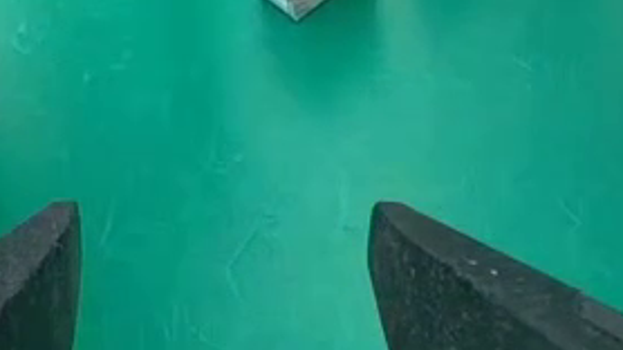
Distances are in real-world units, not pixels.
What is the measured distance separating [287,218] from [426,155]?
8.6 centimetres

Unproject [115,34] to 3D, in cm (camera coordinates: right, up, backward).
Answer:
(-14.3, 10.2, -51.1)

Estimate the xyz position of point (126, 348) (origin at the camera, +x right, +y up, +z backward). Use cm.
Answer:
(-9.9, -9.3, -38.6)

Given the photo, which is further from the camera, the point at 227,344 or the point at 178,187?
the point at 178,187

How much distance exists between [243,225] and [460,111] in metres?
0.142

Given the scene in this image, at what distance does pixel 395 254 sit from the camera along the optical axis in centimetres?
10.1

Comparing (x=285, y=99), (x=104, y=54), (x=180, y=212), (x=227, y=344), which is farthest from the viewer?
(x=104, y=54)

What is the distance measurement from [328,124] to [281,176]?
0.044 metres

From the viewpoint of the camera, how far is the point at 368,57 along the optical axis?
472 millimetres

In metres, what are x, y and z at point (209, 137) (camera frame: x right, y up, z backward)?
(-0.064, 0.023, -0.453)

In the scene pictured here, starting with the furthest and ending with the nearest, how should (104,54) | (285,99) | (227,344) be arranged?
1. (104,54)
2. (285,99)
3. (227,344)

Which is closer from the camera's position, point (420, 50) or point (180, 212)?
point (180, 212)

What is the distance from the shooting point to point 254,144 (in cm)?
44.6

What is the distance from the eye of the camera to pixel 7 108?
1.589ft

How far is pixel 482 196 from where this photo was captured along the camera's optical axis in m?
0.414

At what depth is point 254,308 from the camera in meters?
0.393

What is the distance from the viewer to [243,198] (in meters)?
0.428

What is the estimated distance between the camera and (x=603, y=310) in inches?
3.13

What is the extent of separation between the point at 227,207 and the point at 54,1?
0.243m

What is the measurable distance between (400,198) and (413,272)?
1.062 ft

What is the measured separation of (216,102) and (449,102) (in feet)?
0.464

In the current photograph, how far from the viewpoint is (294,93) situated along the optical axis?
0.463 metres
